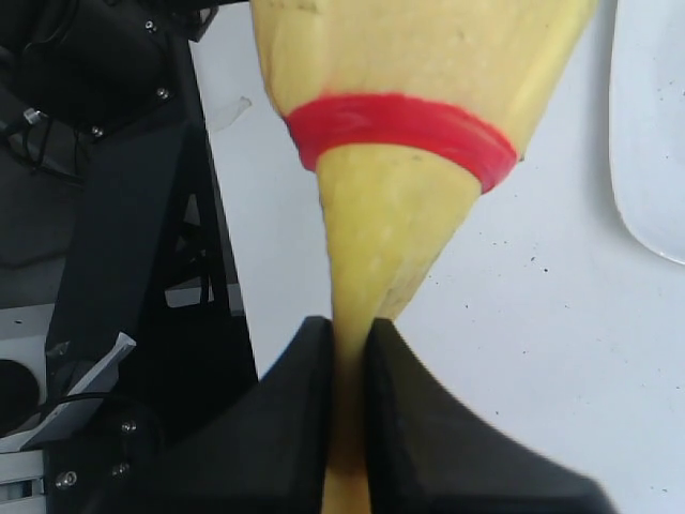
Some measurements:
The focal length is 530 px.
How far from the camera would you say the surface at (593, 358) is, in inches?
around 11.1 inches
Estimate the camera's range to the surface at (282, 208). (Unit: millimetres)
around 380 millimetres
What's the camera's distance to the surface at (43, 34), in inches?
around 13.9 inches
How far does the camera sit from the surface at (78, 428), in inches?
around 14.1 inches
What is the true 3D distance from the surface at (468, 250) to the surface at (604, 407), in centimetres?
around 10.9 centimetres
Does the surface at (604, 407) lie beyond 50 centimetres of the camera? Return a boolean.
false
